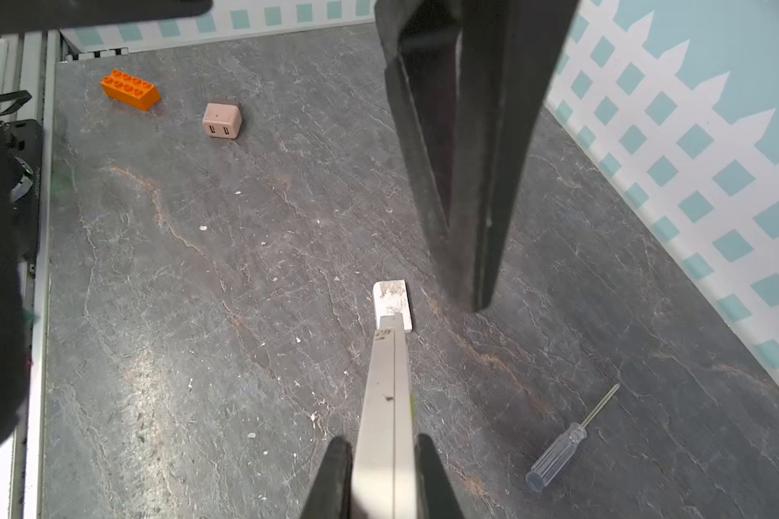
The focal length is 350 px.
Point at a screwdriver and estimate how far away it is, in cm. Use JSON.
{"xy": [555, 458], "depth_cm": 32.6}
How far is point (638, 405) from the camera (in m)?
0.365
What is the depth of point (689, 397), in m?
0.375
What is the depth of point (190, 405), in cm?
32.0
